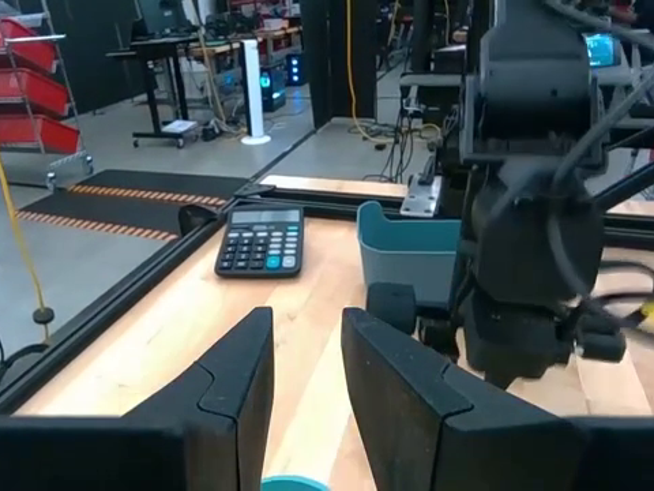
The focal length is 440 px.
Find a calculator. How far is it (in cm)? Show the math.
Position in the image: (263, 240)
Endpoints: (222, 242), (303, 242)
Apparent span = 303 - 222 = 81 px
True span ≈ 11.7 cm
Depth = focal length × true span / apparent span = 440 × 11.7 / 81 = 63.6 cm
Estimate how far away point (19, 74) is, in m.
3.394
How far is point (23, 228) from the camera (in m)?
3.067
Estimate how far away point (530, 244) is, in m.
0.231
